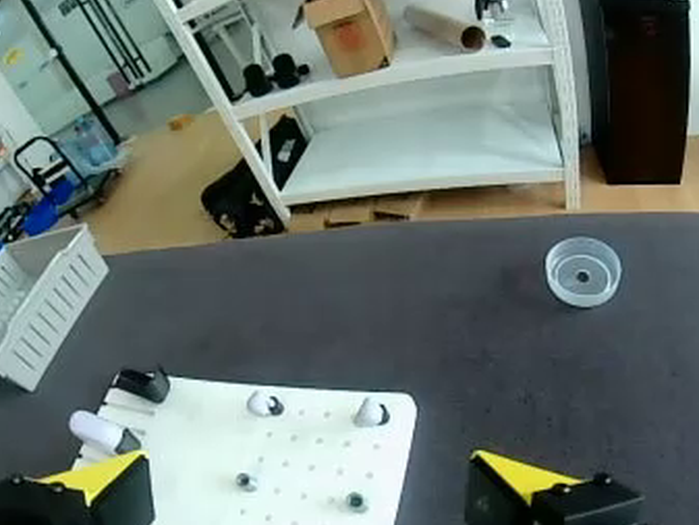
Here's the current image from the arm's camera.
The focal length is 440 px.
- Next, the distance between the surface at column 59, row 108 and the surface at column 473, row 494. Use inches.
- Roughly 192.5 in
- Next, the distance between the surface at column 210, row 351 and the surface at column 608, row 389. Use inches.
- Roughly 13.0 in
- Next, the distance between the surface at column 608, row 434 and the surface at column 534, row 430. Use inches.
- Roughly 2.0 in
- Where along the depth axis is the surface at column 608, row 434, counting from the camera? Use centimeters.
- Roughly 22.1 cm
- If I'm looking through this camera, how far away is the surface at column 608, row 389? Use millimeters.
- Roughly 242 mm
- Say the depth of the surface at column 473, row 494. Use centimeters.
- Roughly 9.6 cm
